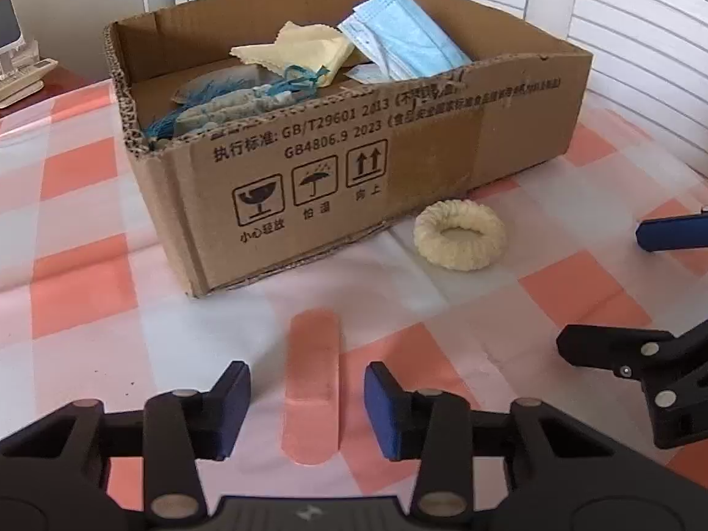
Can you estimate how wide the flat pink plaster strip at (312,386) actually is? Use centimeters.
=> 2.1
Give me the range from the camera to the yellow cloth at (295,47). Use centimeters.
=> 30.6
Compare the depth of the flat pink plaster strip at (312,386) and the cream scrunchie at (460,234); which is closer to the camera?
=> flat pink plaster strip
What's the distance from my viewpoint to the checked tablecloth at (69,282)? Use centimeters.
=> 20.7
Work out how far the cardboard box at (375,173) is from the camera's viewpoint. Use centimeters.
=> 19.4
